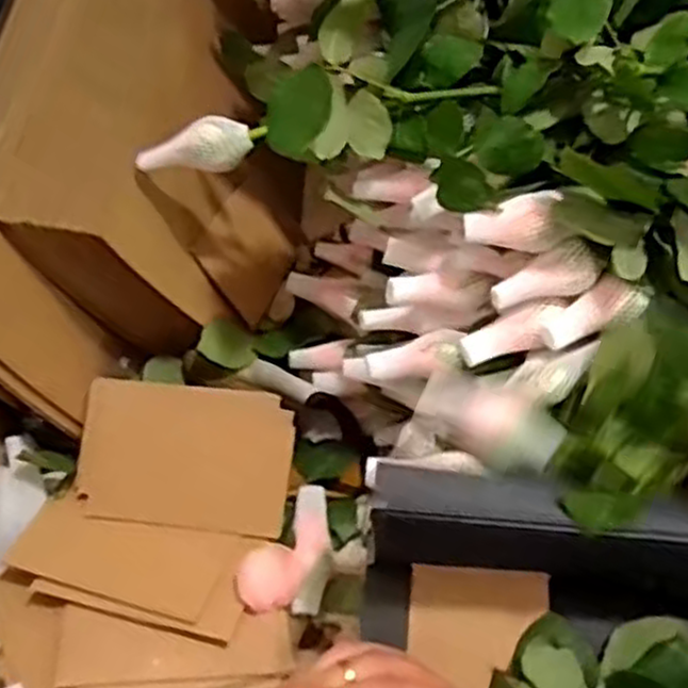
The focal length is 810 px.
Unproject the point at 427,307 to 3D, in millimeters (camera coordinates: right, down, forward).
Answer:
(54, -24, 519)

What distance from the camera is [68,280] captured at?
22.68 inches

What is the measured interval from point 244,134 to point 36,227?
0.15m

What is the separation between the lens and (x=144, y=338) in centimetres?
64.3

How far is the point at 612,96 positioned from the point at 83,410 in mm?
435

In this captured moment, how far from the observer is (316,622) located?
0.58 meters

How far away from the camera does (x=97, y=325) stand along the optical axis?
0.62 m

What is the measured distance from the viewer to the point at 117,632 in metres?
0.54

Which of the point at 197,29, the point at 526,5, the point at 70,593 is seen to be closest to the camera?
the point at 526,5

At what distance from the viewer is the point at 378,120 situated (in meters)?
0.51

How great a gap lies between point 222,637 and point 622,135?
41.3 centimetres

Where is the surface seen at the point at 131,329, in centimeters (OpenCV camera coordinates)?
(-16.4, -1.1, 63.5)

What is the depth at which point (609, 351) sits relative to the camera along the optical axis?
0.46 metres

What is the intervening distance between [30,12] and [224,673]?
0.49m

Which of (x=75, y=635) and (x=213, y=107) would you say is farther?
(x=213, y=107)

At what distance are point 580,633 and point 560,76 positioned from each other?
0.33 meters

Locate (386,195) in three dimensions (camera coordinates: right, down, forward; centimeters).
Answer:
(2.9, -10.0, 54.4)

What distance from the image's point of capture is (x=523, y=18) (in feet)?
1.74

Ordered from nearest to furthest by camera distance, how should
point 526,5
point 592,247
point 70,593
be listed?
point 592,247 < point 526,5 < point 70,593

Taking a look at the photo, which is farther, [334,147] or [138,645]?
[138,645]

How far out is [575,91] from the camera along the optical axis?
48.7cm

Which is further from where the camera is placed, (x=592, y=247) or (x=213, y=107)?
(x=213, y=107)

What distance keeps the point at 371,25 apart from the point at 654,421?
0.33m
